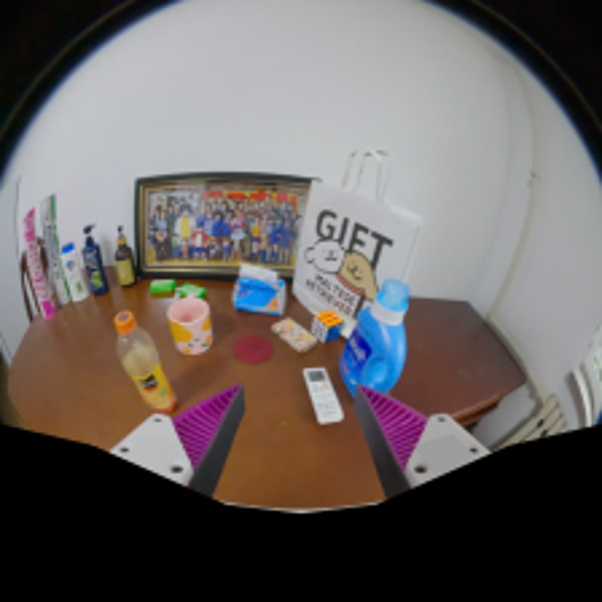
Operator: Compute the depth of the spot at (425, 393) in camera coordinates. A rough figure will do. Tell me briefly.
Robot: The spot at (425, 393) sits about 51 cm away.
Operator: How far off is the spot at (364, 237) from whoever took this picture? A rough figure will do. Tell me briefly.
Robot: It's roughly 49 cm from the lens.
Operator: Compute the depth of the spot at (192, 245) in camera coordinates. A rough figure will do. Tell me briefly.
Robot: 69 cm, roughly.
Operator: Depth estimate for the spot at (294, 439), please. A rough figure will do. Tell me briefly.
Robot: Somewhere near 37 cm.
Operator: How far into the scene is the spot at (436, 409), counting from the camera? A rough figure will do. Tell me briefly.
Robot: The spot at (436, 409) sits about 47 cm away.
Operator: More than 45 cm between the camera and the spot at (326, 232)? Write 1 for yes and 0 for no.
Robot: 1
